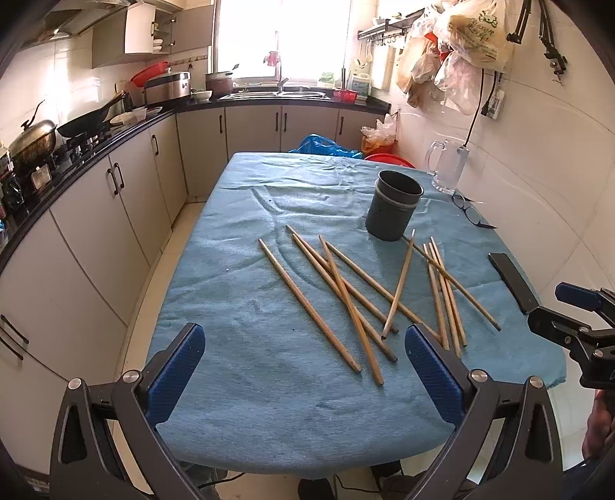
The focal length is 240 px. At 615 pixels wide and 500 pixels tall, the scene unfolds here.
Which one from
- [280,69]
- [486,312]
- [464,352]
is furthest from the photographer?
[280,69]

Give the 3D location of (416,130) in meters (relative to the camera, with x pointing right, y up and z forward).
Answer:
(0.581, 0.664, 1.023)

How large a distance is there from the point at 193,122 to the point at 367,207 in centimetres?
140.4

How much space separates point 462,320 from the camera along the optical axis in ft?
0.921

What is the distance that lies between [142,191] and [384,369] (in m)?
1.284

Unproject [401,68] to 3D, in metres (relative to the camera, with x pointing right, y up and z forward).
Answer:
(0.502, 0.983, 0.870)

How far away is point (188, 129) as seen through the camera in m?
1.276

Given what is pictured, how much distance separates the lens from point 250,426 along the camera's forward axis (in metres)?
0.173

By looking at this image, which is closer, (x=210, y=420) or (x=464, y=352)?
(x=210, y=420)

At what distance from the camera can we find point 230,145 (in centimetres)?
140.8

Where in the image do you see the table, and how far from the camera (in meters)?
(246, 423), 0.175 meters

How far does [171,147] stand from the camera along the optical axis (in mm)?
1234

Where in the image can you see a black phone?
(513,283)

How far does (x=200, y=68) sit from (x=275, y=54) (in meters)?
0.661

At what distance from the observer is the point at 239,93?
4.824 ft

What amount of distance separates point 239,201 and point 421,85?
106.5 cm

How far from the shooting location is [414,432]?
0.562ft

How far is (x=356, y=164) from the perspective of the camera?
63.8 cm

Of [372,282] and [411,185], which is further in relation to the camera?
[411,185]
